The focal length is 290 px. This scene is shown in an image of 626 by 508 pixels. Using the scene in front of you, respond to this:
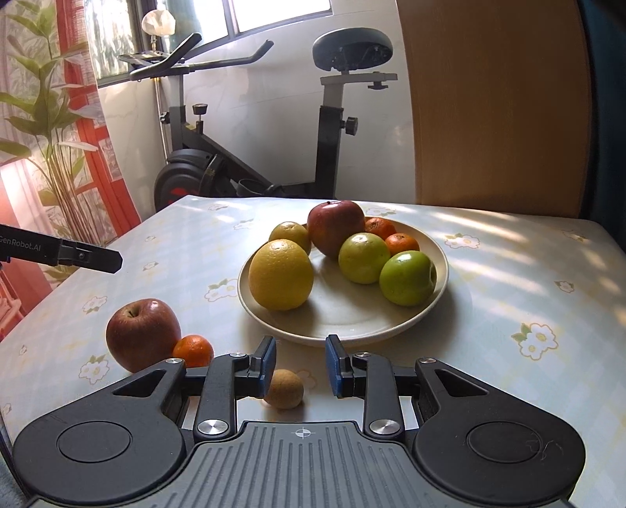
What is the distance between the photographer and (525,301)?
8.44 inches

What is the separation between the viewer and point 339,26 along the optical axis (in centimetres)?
74.3

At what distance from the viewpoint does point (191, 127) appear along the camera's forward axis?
91.8cm

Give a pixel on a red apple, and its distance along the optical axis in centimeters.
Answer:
[337,227], 28.1 centimeters

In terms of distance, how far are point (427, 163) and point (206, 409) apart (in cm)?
46.5

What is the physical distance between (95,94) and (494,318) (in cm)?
109.0

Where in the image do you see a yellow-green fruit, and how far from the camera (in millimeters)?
(364,258), 253 millimeters

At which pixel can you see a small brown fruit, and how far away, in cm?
(284,389), 17.4 cm

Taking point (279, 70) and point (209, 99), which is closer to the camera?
point (279, 70)

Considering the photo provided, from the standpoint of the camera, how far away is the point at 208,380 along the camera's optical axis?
0.08 meters

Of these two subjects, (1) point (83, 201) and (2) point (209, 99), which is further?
(2) point (209, 99)

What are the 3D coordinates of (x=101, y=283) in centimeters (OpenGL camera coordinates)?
(-31.0, -1.5, -37.9)

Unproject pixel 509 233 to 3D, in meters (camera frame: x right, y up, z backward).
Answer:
(0.273, 0.053, -0.311)

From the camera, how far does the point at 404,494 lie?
0.04 m

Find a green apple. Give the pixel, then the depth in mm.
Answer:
(409,278), 211 mm

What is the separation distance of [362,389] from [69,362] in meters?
0.33

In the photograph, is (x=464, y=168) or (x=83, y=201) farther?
(x=83, y=201)

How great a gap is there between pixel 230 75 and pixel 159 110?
437mm

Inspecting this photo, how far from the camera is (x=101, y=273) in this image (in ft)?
1.34

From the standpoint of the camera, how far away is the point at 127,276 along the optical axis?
38.1 centimetres

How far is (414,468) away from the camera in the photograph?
4.3 centimetres

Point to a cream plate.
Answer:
[352, 332]

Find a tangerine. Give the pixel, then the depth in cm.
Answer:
(194, 350), 20.4 cm
